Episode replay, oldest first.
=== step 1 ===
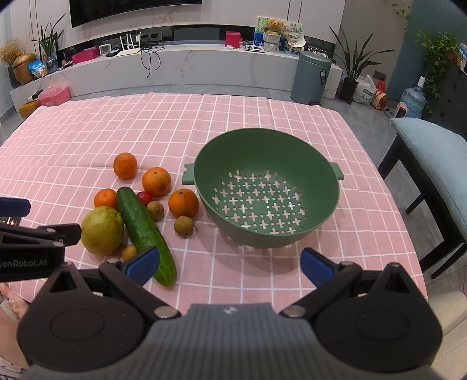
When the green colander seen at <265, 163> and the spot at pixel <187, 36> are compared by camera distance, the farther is the spot at pixel <187, 36>.
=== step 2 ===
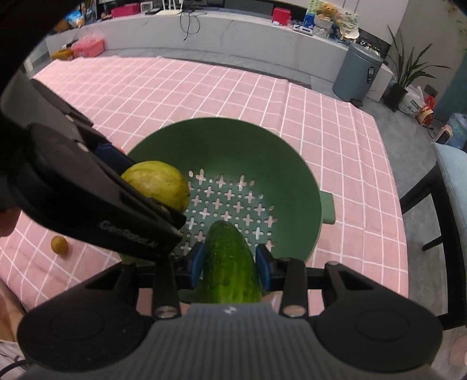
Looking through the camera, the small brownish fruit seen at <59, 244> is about 20 cm away.
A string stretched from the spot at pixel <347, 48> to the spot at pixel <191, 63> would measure 139 cm.
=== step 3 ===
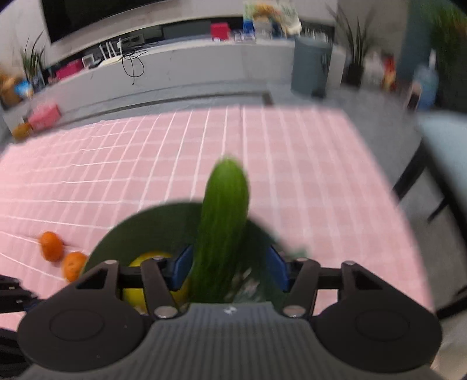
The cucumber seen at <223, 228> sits 15 cm from the camera.
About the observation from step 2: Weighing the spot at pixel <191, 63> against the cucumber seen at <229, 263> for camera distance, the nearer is the cucumber seen at <229, 263>.
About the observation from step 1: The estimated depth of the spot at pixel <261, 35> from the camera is 147 cm.
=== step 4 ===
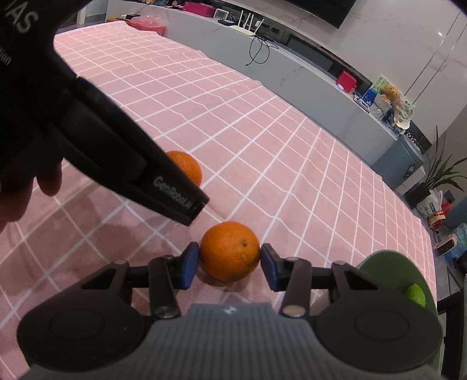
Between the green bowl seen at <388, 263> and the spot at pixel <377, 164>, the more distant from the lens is the spot at pixel <377, 164>.
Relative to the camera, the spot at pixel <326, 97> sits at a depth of 133 cm.
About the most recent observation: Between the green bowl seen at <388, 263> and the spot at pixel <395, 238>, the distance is 23 cm.
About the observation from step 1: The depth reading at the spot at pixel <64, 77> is 138 cm.
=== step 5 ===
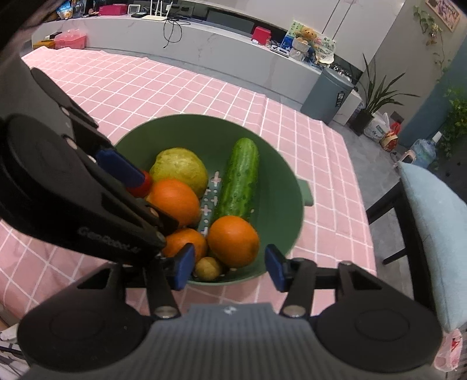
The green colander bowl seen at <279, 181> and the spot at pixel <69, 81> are 52 cm apart.
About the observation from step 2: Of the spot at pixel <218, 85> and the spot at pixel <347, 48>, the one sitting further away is the spot at pixel <347, 48>.
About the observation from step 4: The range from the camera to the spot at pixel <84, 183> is 17 cm.
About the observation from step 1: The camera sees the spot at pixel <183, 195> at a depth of 30 cm.
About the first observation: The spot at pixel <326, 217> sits 23 cm from the camera.
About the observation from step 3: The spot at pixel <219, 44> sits 125 cm from the camera.
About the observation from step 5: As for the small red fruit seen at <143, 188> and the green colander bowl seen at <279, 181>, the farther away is the green colander bowl.
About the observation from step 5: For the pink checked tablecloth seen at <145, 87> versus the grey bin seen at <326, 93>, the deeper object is the grey bin.
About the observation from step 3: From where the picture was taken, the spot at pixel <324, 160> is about 35 cm away.
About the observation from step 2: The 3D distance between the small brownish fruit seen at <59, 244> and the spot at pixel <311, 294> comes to 31 cm.
